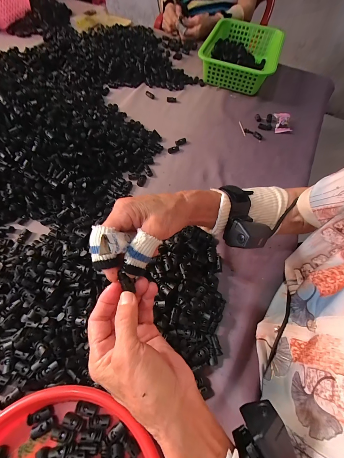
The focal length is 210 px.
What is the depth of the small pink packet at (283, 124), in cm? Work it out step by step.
Edge pixels: (282, 112), (282, 133)
Actual size: about 5.7 cm
Size in the image = 133 - 112 = 21 px
Depth = focal length * actual size / size in the image = 210 * 5.7 / 21 = 57.0 cm
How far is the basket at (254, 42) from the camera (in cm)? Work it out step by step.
Edge pixels: (200, 47), (277, 67)
Actual size: about 25.3 cm
Size in the image = sqrt((277 - 200)^2 + (67 - 47)^2) = 80 px
Depth = focal length * actual size / size in the image = 210 * 25.3 / 80 = 66.4 cm
